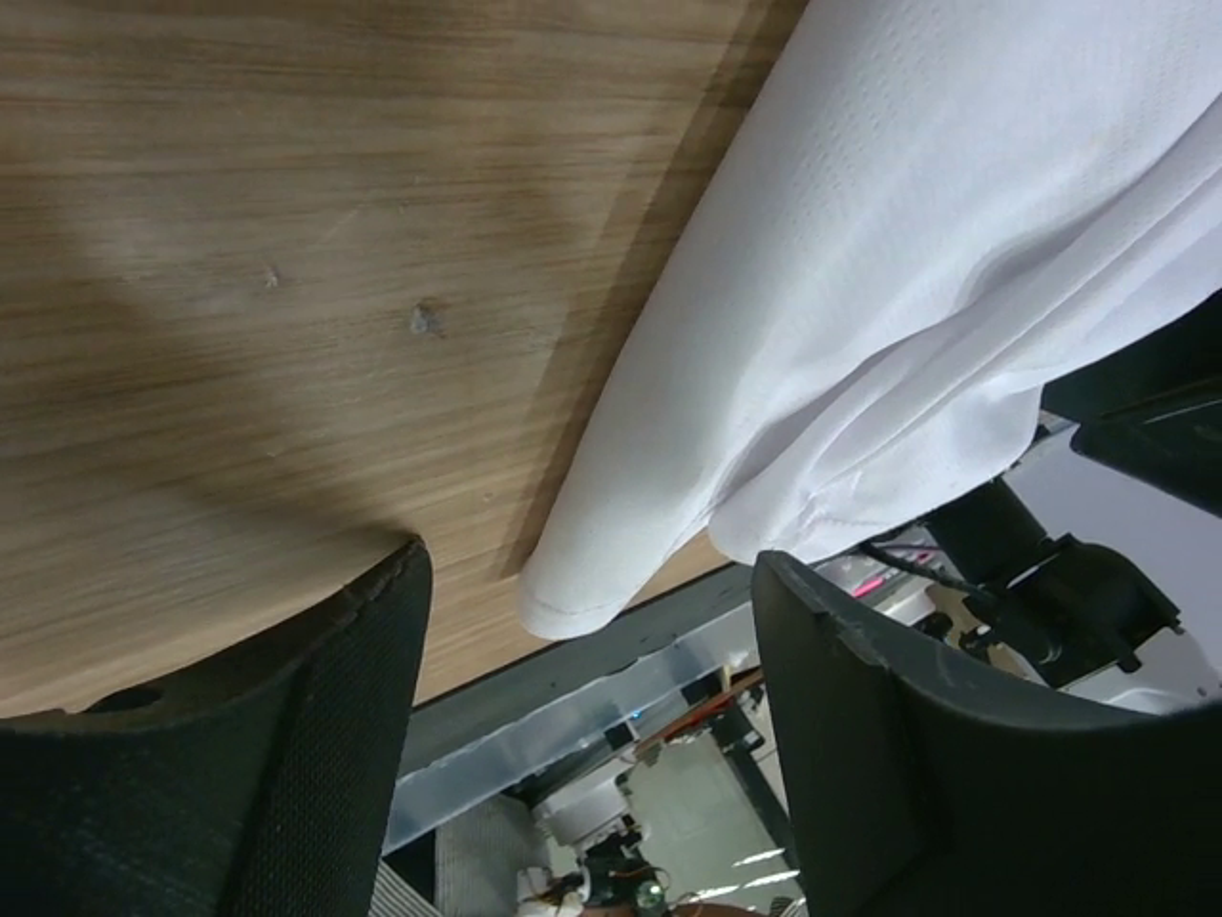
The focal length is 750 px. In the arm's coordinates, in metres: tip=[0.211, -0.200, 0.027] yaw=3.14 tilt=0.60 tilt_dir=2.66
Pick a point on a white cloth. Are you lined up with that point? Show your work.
White cloth: pixel (961, 201)
Spot straight below the gripper: (567, 509)
Error right in the picture ~ 0.070 m
Error up in the picture ~ 0.055 m
Picture right, in the arm's axes = (cos(yaw), sin(yaw)) = (cos(3.14), sin(3.14)) = (-1.000, 0.002)
Picture up, in the arm's axes = (-sin(yaw), cos(yaw)) = (-0.002, -1.000)
Move = error right * picture right + error up * picture up = 0.070 * (-1.000, 0.002) + 0.055 * (-0.002, -1.000) = (-0.070, -0.055) m
Goal = tip + move = (0.211, -0.200) + (-0.070, -0.055) = (0.141, -0.255) m
Length of the move = sqrt((-0.070)**2 + (-0.055)**2) = 0.089 m
Lined up (within 0.02 m)? 0.089 >= 0.02, so no
